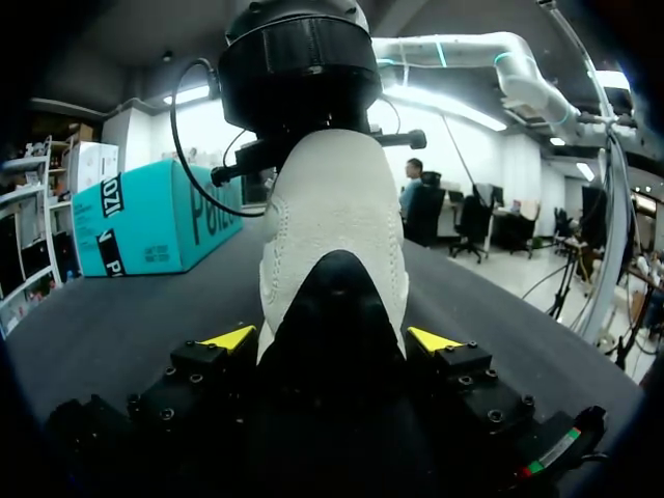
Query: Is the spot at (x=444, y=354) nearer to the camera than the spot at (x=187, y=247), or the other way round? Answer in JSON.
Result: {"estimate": "spot at (x=444, y=354)"}
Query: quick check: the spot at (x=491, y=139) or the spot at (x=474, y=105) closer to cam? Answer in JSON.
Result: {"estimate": "spot at (x=474, y=105)"}
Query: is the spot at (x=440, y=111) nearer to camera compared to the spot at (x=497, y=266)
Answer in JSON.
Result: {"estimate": false}
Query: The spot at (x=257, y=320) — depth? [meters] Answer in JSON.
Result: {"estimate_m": 0.16}
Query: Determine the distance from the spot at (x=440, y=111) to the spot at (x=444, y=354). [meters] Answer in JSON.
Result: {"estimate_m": 4.33}
